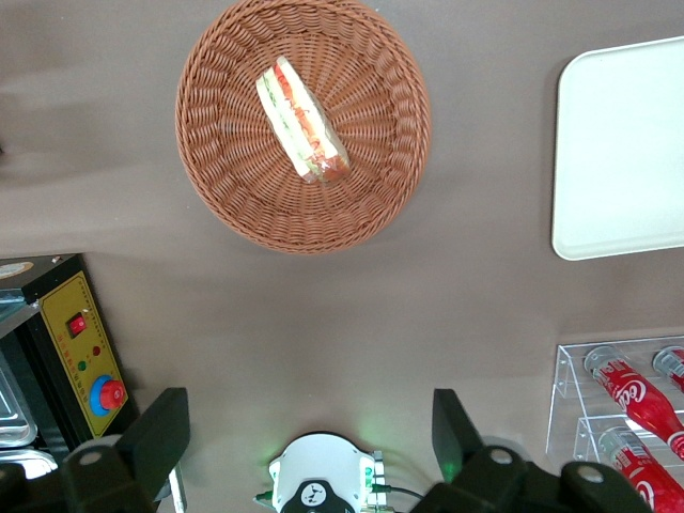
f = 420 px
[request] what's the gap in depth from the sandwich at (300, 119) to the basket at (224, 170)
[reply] approximately 9.9 cm
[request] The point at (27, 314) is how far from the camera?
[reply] approximately 49.2 cm
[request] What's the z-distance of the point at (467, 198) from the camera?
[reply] approximately 55.8 cm
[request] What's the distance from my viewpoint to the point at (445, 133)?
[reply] approximately 52.6 cm
